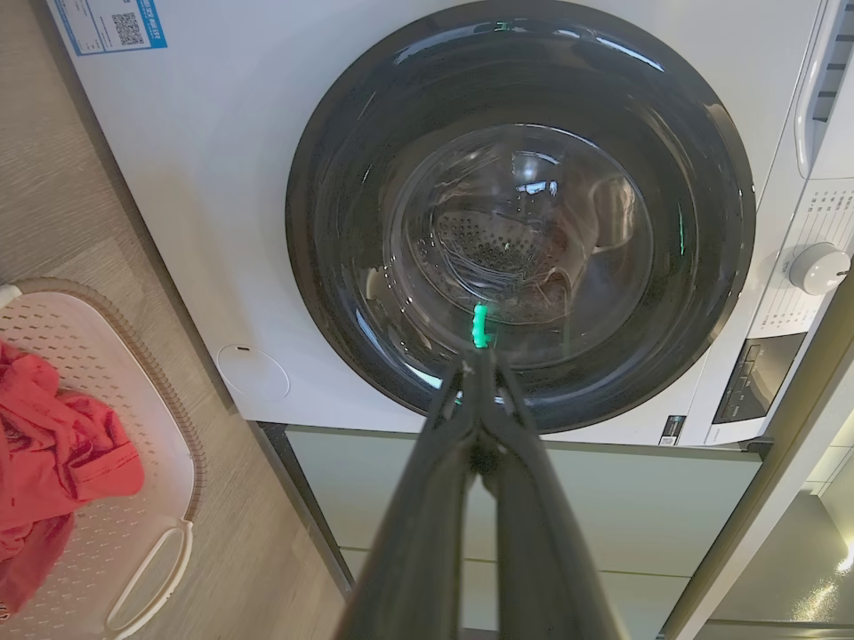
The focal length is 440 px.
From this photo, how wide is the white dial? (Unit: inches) about 1.9 in
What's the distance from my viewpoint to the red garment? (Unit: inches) about 13.9 in
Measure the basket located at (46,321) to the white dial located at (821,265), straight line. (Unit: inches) about 27.6 in
